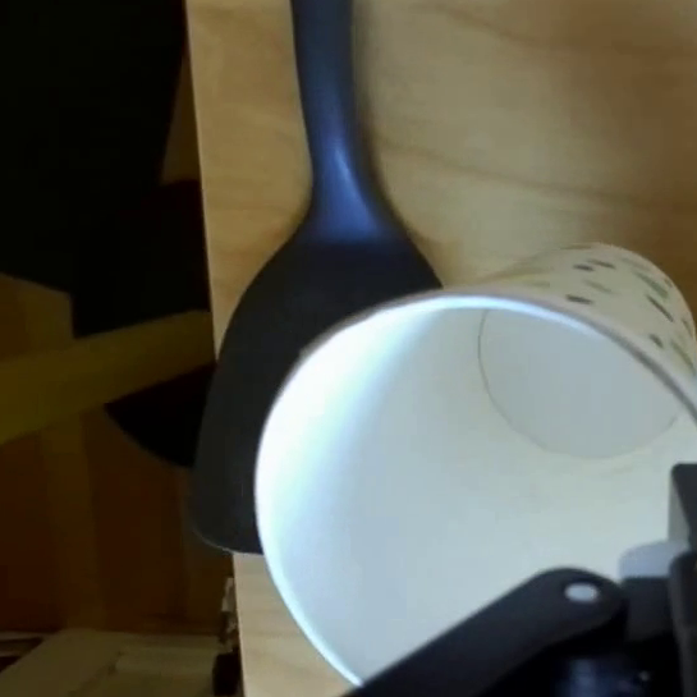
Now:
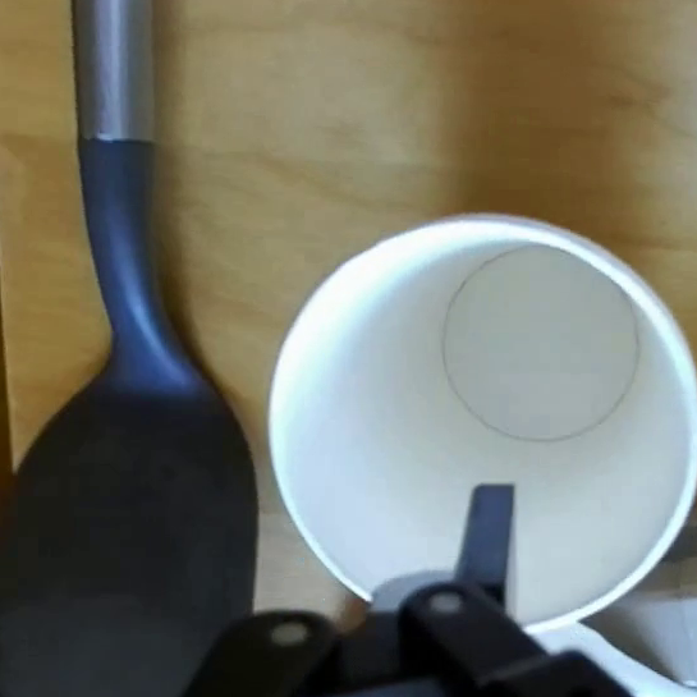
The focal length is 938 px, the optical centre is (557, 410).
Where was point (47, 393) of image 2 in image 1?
[248, 257]
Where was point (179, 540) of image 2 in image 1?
hidden
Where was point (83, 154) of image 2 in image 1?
out of view
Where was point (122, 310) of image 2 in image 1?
[325, 155]
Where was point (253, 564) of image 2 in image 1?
hidden
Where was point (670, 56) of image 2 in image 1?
out of view
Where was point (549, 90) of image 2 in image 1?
out of view
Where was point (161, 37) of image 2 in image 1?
out of view
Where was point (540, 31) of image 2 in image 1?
out of view
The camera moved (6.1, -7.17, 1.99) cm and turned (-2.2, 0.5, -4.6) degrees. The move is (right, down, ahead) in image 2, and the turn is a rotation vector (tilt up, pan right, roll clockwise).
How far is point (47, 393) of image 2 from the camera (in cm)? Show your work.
Same point in image 1: (248, 257)
Lens distortion: small
Without the rotation = (248, 257) rotated by (2.2, -0.5, 4.6) degrees = (251, 194)
Shift in x = 251 - 47 = 204 px
Pixels from centre = 251 - 557 = -306 px
Depth = (focal length * move right - pixels from centre * move ahead) / shift = (938 * 6.1 - (-306) * 1.99) / 204 = (5721.8 - (-608.94)) / 204 = 6330.74 / 204 = 31.0 cm
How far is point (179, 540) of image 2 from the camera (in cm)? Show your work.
Same point in image 1: hidden, so can't triangulate
Depth by eye: about 29.8 cm
